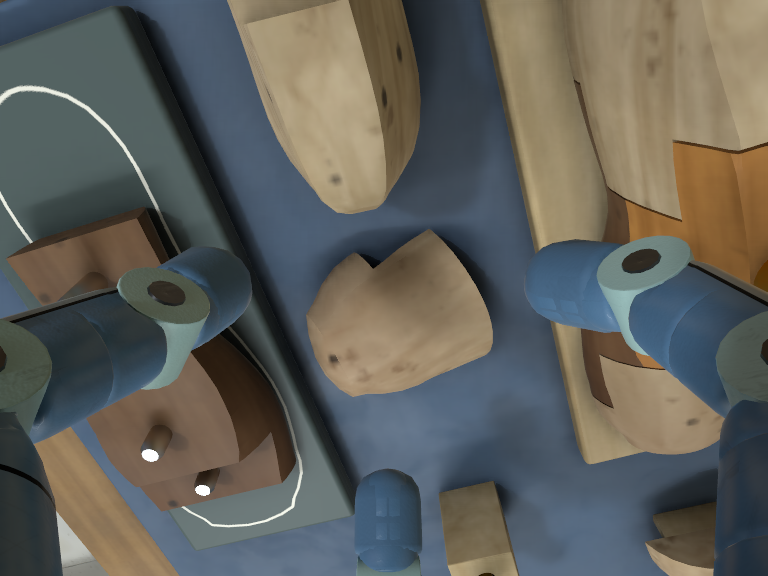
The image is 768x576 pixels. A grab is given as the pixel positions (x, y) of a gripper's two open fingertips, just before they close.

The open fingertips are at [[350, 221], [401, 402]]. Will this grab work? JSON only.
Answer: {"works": true}

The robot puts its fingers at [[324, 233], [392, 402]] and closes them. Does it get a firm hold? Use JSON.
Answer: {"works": true}

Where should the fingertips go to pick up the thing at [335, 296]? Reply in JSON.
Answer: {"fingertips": [[286, 322], [515, 305]]}

